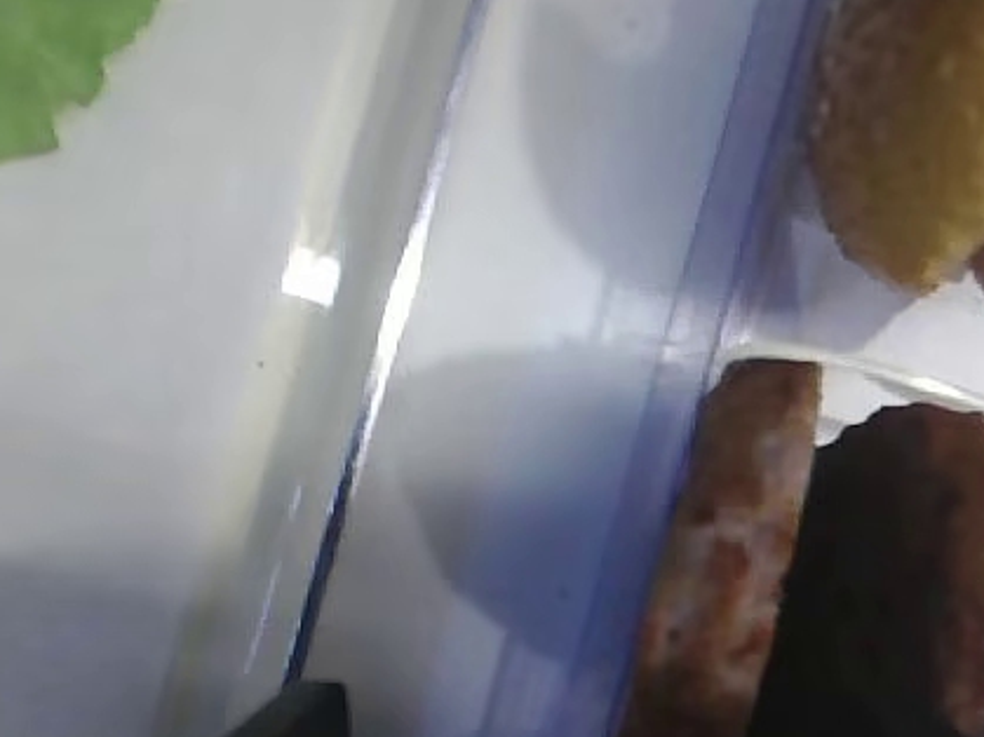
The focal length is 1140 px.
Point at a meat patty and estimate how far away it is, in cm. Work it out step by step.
Position in the image: (712, 606)
Edges: (637, 661), (754, 694)
Apparent size = √((754 − 637)² + (694 − 661)²) = 122 px
Physical size ≈ 1.3 cm
Depth = focal length × physical size / apparent size = 1140 × 1.3 / 122 = 12.1 cm
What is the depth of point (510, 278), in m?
0.21
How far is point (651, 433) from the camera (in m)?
0.21
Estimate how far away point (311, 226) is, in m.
0.20
